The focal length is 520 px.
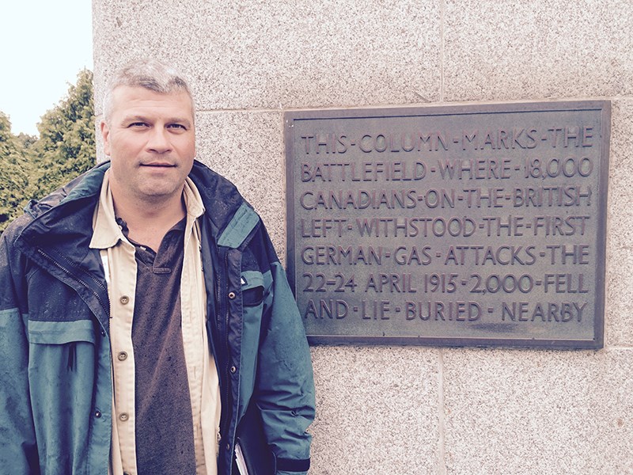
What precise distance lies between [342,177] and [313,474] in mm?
1563

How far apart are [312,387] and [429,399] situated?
723mm

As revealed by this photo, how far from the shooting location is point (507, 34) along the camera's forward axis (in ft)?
8.36

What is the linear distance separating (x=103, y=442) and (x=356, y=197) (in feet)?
5.07

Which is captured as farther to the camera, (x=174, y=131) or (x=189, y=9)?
(x=189, y=9)

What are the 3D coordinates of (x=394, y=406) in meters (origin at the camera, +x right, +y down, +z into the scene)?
(0.40, 0.87, 2.71)

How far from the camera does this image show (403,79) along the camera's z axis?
8.57ft

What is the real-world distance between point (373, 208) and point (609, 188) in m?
1.15

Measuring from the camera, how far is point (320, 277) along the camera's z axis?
2672 mm

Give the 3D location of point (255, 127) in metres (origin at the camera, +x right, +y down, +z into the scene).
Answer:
(-0.32, -0.57, 2.70)

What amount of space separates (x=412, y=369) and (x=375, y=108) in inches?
52.4

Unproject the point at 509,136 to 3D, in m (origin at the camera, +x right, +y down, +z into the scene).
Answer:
(0.94, -0.49, 2.54)

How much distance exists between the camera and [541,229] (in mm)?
2547

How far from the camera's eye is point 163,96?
1.98 m

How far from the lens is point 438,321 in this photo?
2.63m

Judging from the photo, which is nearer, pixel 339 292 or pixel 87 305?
pixel 87 305

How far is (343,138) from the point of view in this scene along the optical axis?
2637 mm

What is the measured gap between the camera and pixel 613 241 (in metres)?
2.55

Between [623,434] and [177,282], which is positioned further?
[623,434]

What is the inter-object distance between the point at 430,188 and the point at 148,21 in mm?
1683

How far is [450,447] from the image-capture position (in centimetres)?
269
